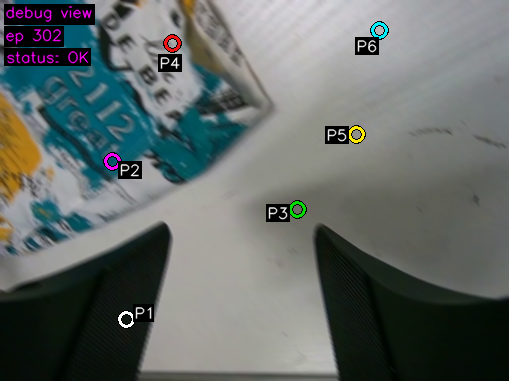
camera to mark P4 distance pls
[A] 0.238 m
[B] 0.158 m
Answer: B
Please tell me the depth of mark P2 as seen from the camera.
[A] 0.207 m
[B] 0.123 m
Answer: A
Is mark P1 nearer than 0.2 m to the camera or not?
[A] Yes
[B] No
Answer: A
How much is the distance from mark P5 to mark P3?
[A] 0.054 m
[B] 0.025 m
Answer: A
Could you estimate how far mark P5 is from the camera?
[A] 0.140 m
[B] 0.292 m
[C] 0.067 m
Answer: A
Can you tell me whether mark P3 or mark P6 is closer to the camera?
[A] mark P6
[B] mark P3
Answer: A
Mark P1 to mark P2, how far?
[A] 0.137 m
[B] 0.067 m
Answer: A
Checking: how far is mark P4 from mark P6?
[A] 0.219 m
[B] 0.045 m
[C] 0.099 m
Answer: C
